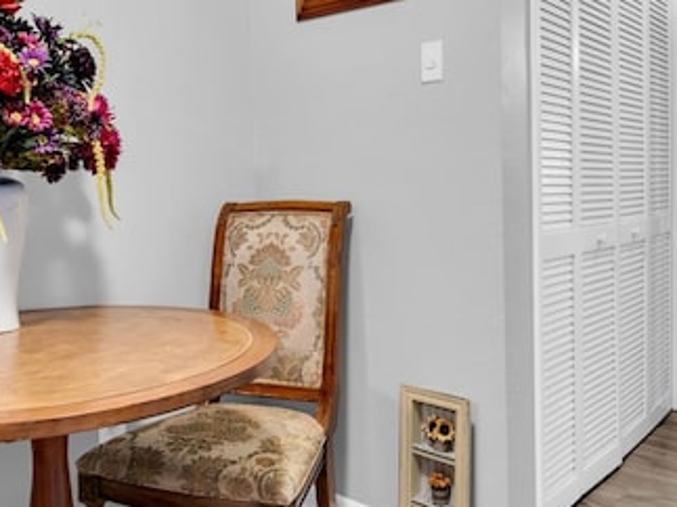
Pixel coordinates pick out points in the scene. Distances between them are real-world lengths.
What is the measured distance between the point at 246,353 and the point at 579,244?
4.70ft

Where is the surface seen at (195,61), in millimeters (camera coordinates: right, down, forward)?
(-469, -631, 2155)

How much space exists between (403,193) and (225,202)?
0.66 metres

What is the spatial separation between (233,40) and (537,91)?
1044mm

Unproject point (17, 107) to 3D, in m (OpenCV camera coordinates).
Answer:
(-0.60, -0.27, 1.23)

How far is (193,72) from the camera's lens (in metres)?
2.15

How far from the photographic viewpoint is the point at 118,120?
1942 mm

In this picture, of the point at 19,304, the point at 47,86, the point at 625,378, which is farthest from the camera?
the point at 625,378

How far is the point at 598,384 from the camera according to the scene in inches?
97.2

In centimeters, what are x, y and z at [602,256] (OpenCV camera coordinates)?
(94, 0, 245)

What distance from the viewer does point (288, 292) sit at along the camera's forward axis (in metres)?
2.00

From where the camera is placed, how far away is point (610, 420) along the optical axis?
2577 mm

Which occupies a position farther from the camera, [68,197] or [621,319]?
[621,319]

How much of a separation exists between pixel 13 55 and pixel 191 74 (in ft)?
3.12

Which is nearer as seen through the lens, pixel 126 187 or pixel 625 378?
pixel 126 187

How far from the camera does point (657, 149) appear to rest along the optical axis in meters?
2.96

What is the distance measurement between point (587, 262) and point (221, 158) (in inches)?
51.3

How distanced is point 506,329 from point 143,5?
142 cm

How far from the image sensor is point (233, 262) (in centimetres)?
209

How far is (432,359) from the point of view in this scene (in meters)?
1.96

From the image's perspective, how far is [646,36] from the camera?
2.77 metres

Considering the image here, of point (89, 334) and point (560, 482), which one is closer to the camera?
point (89, 334)

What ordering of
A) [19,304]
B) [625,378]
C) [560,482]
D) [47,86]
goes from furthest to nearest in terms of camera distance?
[625,378] → [560,482] → [19,304] → [47,86]
